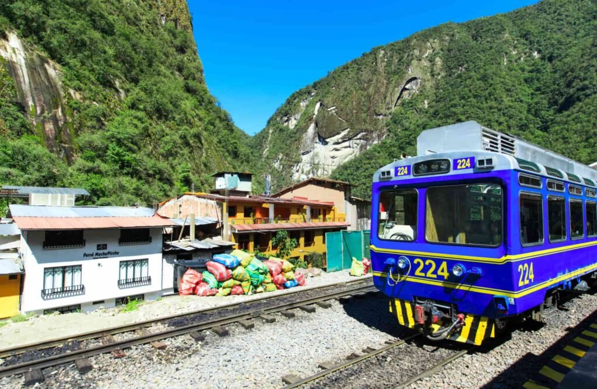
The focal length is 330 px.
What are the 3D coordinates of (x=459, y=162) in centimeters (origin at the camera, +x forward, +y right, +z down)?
(601, 289, -58)

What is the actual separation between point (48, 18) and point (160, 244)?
31301 mm

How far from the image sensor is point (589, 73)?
70375mm

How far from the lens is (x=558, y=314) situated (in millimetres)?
8656

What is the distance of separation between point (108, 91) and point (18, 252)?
1055 inches

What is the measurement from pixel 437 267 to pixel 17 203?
2689cm

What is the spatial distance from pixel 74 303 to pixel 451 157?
13.8 meters

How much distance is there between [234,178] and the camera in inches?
1226

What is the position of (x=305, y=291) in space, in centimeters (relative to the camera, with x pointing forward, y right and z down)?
(1354, 27, 392)

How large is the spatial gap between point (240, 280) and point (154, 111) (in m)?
31.3

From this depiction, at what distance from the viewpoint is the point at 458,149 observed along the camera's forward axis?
7043 millimetres

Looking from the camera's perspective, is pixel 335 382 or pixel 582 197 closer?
pixel 335 382

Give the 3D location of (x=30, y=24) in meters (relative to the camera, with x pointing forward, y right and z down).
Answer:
(30.41, -24.34, -15.42)

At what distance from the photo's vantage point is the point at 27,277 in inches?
460

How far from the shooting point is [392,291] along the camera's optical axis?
22.9ft

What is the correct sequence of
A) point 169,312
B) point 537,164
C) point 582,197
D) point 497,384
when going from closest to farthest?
point 497,384
point 537,164
point 582,197
point 169,312

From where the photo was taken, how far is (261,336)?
26.3 ft

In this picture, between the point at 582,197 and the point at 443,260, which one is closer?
the point at 443,260

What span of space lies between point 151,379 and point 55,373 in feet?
7.06

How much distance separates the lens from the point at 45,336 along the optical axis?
31.0 feet

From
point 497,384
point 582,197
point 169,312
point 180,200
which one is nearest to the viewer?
point 497,384

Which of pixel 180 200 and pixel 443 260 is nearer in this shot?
pixel 443 260

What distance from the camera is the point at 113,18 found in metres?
42.2
